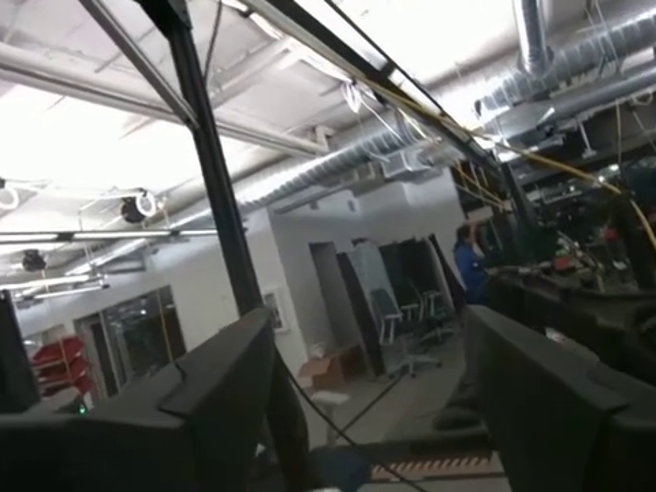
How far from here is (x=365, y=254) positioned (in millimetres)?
5446

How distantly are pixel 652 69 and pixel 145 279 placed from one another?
233.36 inches

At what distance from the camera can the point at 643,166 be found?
482.4 cm

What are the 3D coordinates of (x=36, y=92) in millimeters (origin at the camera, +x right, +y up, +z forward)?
(-1889, 996, 2856)

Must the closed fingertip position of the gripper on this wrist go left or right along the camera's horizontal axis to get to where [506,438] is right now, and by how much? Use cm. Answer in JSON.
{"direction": "right", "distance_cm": 2.4}

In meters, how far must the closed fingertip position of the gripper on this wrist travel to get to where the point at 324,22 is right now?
1.955

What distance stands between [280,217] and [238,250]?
499.5 cm

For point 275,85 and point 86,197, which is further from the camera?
point 86,197

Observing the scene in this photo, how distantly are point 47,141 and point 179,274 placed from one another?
230.1cm

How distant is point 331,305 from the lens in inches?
220.17

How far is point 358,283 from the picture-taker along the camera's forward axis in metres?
5.334

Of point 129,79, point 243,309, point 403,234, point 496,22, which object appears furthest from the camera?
point 403,234

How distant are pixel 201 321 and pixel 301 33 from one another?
4.107 m

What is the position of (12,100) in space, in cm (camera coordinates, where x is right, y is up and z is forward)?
(-204.0, 94.3, 285.6)

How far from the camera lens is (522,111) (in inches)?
184.98

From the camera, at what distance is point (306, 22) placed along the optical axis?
1.725 m

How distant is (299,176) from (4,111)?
2.795 metres

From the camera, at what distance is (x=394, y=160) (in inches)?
212.35

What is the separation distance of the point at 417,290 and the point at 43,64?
426.1 cm

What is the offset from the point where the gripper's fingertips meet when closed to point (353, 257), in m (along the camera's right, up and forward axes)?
(0.299, -0.123, 5.318)

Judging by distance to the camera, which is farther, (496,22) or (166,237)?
(166,237)

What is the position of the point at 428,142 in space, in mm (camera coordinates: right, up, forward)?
(1173, 1203, 5152)

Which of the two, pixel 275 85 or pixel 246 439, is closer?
pixel 246 439

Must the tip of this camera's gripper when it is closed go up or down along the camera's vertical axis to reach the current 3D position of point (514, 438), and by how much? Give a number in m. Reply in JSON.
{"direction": "down", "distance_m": 0.017}

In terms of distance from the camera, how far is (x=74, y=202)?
14.739 ft

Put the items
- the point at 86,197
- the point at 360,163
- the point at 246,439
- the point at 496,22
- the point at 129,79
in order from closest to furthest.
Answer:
the point at 246,439
the point at 129,79
the point at 496,22
the point at 86,197
the point at 360,163

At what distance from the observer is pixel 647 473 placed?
0.053 metres
